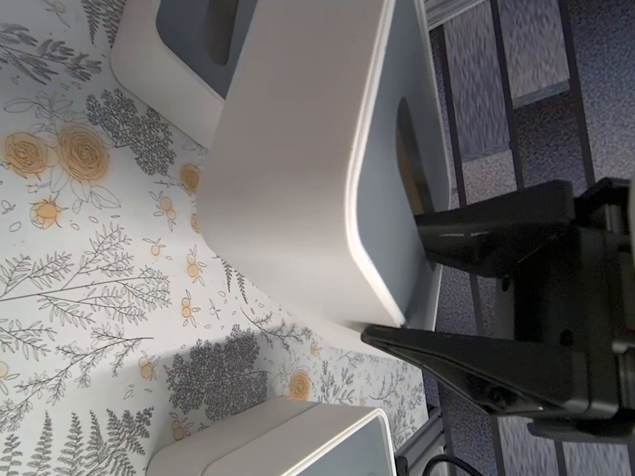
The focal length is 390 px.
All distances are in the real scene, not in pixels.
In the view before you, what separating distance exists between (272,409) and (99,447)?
0.163 metres

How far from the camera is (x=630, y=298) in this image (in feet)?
0.596

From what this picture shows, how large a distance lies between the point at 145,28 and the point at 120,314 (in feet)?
0.650

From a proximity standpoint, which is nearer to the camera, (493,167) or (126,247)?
(126,247)

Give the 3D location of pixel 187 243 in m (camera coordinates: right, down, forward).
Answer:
(-0.119, 0.005, 0.341)

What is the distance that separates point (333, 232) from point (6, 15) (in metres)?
0.281

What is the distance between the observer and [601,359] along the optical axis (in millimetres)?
173

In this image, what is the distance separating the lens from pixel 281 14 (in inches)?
6.36

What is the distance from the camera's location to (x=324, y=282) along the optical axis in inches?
5.93

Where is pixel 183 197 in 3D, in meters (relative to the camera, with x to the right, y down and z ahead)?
(-0.124, -0.035, 0.348)

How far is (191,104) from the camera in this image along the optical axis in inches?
12.74

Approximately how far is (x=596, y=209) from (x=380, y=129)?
4.78 inches

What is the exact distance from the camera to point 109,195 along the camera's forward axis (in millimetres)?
282

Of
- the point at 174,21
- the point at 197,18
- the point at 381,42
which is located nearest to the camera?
the point at 381,42

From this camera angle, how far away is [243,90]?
15.3cm

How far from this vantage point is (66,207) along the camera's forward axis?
0.823 ft

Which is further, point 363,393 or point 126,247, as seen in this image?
point 363,393

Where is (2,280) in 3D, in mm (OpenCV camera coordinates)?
(-194, 24, 207)

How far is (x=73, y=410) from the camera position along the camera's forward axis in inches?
9.02

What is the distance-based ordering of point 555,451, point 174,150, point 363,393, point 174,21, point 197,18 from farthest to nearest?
1. point 555,451
2. point 363,393
3. point 174,150
4. point 197,18
5. point 174,21

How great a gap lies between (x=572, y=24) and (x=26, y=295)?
883 millimetres

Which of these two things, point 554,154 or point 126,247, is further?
point 554,154

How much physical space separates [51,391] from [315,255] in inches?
8.32
